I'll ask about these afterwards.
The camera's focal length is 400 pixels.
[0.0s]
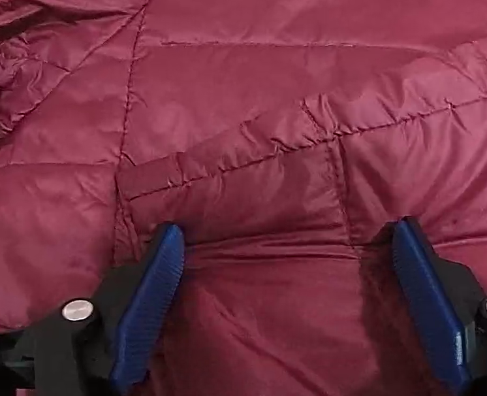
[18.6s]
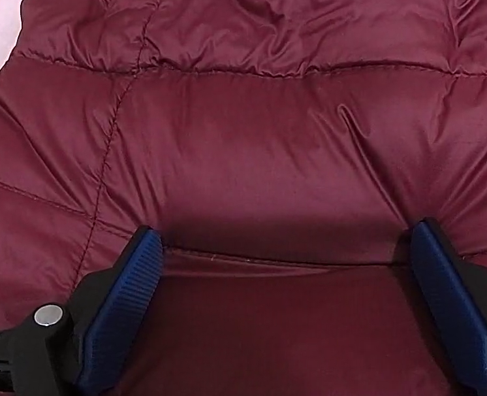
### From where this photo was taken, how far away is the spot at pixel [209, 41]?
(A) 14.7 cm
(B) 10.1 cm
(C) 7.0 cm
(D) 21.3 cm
(A) 14.7 cm

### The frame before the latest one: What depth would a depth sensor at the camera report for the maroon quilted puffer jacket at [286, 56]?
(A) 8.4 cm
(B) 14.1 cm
(B) 14.1 cm

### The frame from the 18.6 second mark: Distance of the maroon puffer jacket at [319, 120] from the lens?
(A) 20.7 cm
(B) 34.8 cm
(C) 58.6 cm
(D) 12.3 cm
(D) 12.3 cm

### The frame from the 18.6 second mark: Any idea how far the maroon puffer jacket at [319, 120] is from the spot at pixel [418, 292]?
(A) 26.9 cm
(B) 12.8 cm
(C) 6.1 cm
(C) 6.1 cm

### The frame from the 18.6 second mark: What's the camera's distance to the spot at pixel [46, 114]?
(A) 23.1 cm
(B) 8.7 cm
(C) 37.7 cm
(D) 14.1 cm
(D) 14.1 cm

